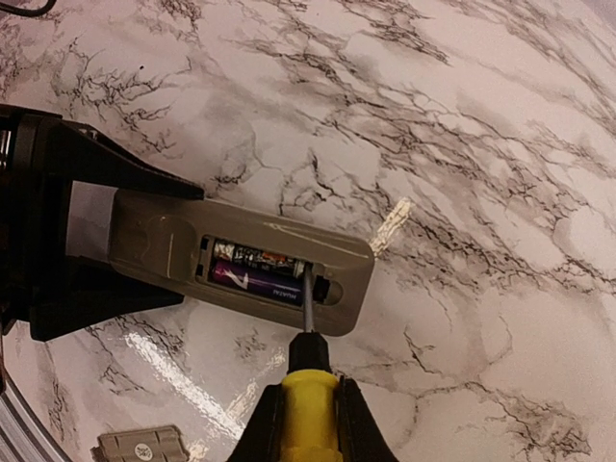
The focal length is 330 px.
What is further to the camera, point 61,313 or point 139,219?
point 139,219

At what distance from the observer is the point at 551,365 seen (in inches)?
6.05

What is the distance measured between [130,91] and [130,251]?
5.42 inches

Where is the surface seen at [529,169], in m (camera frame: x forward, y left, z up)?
(0.189, -0.158, 0.040)

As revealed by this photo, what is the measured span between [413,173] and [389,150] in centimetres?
2.0

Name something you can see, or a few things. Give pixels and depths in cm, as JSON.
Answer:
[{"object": "dark battery", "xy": [261, 256], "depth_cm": 14.5}, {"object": "yellow-handled screwdriver", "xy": [310, 398], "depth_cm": 8.2}]

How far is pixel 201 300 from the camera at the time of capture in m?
0.170

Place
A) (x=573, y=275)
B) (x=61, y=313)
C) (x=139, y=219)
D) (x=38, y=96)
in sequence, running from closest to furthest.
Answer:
(x=61, y=313) < (x=139, y=219) < (x=573, y=275) < (x=38, y=96)

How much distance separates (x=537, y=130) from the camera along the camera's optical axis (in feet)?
0.650

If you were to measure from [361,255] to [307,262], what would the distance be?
24 millimetres

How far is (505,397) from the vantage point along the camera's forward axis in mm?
150

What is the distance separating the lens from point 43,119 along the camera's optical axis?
93 mm

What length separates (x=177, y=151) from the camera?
0.641 ft

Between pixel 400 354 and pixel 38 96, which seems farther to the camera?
pixel 38 96

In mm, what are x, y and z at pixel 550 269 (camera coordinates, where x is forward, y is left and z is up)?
(170, -159, -26)

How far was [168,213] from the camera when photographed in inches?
5.65

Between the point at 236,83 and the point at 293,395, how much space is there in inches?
7.71

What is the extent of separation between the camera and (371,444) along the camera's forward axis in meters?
0.061
